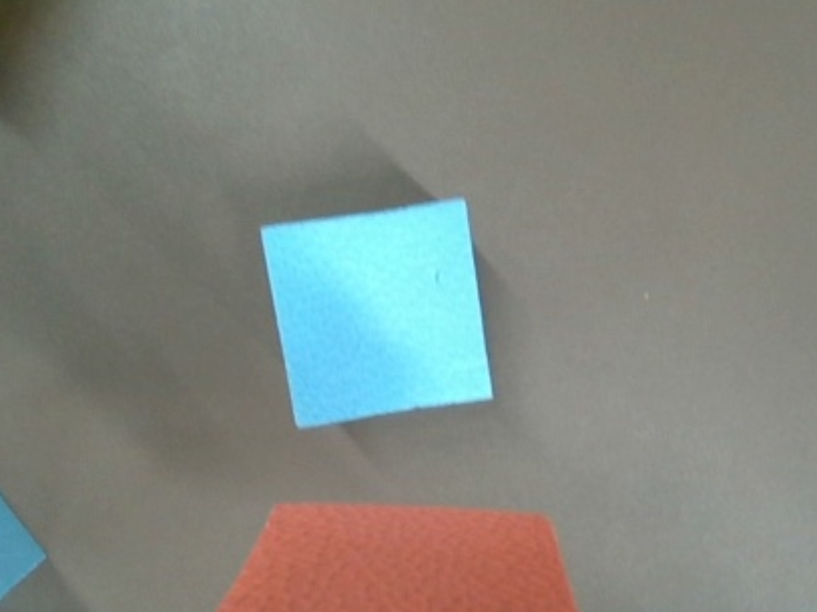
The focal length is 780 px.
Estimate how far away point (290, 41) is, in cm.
26.7
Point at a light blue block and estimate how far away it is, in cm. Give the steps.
Location: (376, 301)
Edge pixels: (280, 328), (479, 297)
Apparent span = √((479 − 280)² + (328 − 297)²) = 201 px
True span ≈ 5.8 cm
Distance = focal length × true span / apparent span = 780 × 5.8 / 201 = 22.5 cm
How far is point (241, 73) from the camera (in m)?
0.268
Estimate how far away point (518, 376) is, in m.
0.296
